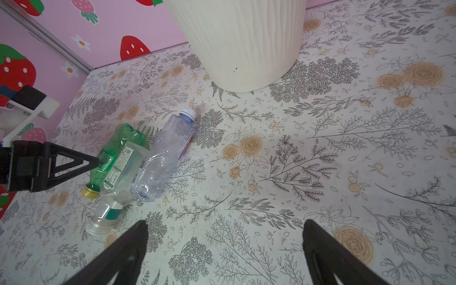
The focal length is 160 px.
Prompt: The green bottle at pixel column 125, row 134 within 20 centimeters of the fingers' ends? True or false?
Response: False

Prompt: How far does the white cap at pixel column 187, row 111 sit from the gripper fingertips, in centimetres? A rough figure will do. Number only.
Response: 27

Prompt: Is the green-white label at pixel column 113, row 176 at a distance of less than 50 centimeters from the tips of the gripper fingers? True or false?
Response: True

